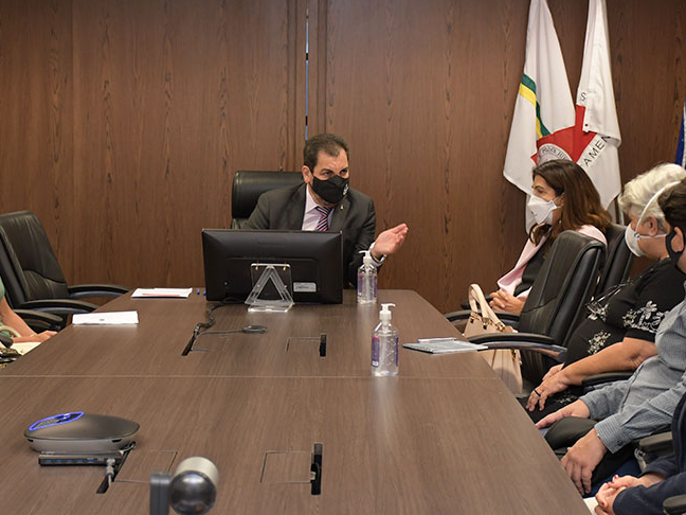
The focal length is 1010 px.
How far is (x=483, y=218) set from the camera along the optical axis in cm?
623

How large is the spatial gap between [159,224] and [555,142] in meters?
2.45

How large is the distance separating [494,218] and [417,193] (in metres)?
0.50

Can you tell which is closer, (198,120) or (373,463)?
(373,463)

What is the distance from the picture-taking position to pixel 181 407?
7.96 feet

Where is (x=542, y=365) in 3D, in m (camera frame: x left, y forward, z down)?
(-0.78, 3.95, 0.42)

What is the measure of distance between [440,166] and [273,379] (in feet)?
12.1

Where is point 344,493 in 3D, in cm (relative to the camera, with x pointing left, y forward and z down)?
(0, 183, 43)

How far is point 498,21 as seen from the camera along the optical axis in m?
6.10

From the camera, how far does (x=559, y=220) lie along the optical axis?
15.0ft

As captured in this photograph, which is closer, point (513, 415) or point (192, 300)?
point (513, 415)

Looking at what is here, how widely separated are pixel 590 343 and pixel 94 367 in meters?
1.61

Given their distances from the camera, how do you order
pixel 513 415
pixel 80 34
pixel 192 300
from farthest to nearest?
pixel 80 34 > pixel 192 300 > pixel 513 415

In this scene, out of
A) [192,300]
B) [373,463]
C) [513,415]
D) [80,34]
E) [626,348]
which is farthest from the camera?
[80,34]

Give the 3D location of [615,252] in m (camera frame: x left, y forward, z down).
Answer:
(-1.03, 3.84, -0.02)

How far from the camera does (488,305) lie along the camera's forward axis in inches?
177

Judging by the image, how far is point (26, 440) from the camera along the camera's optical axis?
2116 millimetres

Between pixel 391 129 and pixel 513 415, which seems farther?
pixel 391 129

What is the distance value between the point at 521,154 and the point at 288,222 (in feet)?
5.89

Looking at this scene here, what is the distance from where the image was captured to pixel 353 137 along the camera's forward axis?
617 centimetres

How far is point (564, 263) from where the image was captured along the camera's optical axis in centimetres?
397

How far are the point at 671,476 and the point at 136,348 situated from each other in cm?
166

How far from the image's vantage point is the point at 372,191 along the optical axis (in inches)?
245
